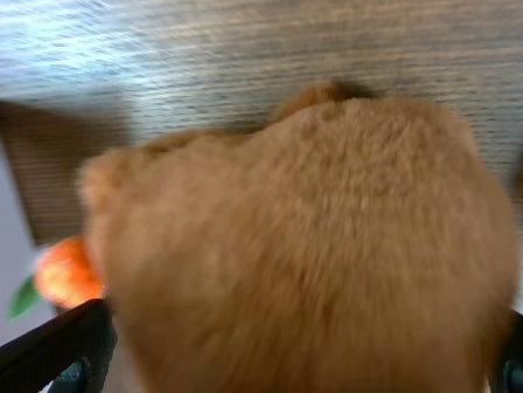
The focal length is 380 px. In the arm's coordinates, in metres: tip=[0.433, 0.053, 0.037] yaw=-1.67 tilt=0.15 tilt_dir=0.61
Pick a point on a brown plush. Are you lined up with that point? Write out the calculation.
Brown plush: pixel (305, 248)
Going straight down, the gripper lands at: (308, 233)
Gap right in the image ≈ 0.003 m
Gap up in the image ≈ 0.023 m, ignoring height (the point only appears below the landing spot because of the viewpoint)
Image right, in the arm's axes = (cos(yaw), sin(yaw)) = (cos(-1.67), sin(-1.67)) = (-0.099, -0.995)
Image up, in the arm's axes = (-sin(yaw), cos(yaw)) = (0.995, -0.099)
Move = gap right · image right + gap up · image up = 0.003 · (-0.099, -0.995) + 0.023 · (0.995, -0.099) = (0.023, -0.005) m
Target = tip + move = (0.433, 0.053) + (0.023, -0.005) = (0.456, 0.048) m
Distance to move = √(0.023² + (-0.005)²) = 0.024 m
Lined up (within 0.02 m)? 0.024 ≥ 0.02, so no
